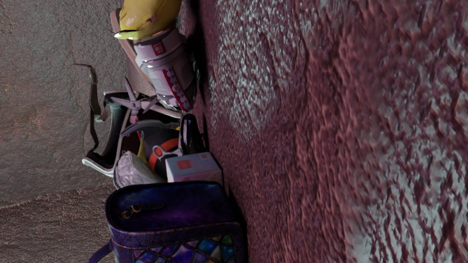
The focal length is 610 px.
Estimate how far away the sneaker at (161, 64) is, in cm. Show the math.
Opposite edges: (156, 34), (186, 111)
Actual size across the view ~ 14.0 cm
Apparent size = sqrt((186 - 156)**2 + (111 - 34)**2) = 83 px
Distance from the camera = focal length * actual size / apparent size = 610 * 14.0 / 83 = 102.9 cm
